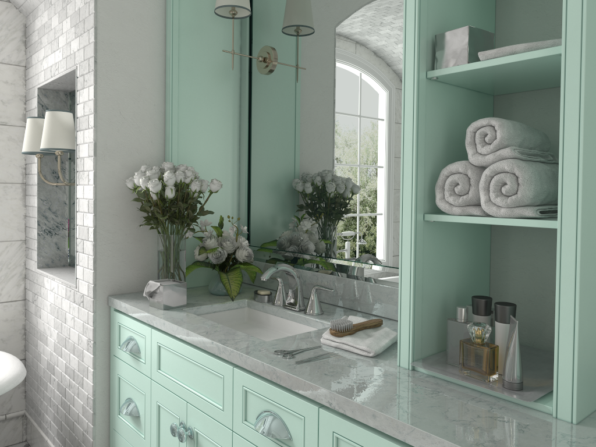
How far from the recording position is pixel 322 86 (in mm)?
2393

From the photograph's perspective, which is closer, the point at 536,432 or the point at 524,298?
the point at 536,432

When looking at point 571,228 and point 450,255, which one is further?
point 450,255

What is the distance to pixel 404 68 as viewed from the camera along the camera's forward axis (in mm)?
1507

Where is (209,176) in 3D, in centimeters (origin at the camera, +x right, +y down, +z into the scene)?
(-47, -13, 276)

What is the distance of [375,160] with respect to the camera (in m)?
2.15

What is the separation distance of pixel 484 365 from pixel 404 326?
10.9m

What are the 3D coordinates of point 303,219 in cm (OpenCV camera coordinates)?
(3, 9, 250)

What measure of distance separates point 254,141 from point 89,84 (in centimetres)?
86

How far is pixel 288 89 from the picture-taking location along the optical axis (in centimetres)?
257

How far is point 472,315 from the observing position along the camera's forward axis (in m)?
1.57

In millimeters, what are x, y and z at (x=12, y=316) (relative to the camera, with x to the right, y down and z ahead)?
(-1820, 730, 3288)

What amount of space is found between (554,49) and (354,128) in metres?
1.08

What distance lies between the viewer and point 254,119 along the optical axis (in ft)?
9.17

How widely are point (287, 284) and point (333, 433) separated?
126cm

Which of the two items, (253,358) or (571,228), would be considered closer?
(571,228)

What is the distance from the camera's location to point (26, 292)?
3318 mm

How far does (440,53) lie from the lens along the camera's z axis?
4.86 feet

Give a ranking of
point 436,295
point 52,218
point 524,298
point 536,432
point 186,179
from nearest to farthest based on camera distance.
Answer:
point 536,432 < point 436,295 < point 524,298 < point 186,179 < point 52,218

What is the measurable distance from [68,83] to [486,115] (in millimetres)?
2320

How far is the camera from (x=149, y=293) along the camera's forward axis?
2250 millimetres

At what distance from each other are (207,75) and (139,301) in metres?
1.21

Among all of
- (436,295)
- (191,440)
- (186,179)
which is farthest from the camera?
(186,179)
